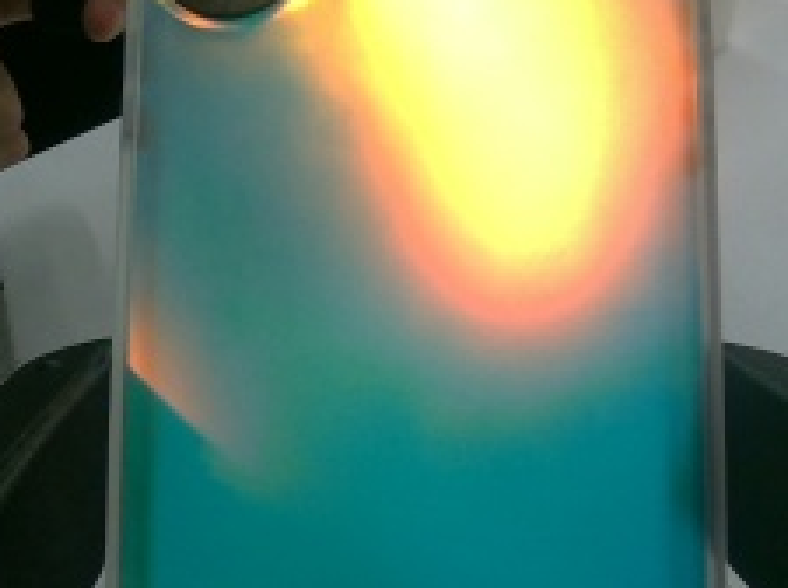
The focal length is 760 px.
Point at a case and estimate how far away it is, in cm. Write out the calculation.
Location: (411, 456)
Edges: (113, 350), (719, 350)
Size in pixels = 719 − 113 = 606 px
Real size ≈ 6.3 cm
Depth = focal length × real size ÷ size in pixels = 760 × 6.3 ÷ 606 = 7.9 cm
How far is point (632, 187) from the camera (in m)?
0.08
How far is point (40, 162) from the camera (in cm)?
52.5
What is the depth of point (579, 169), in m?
0.08
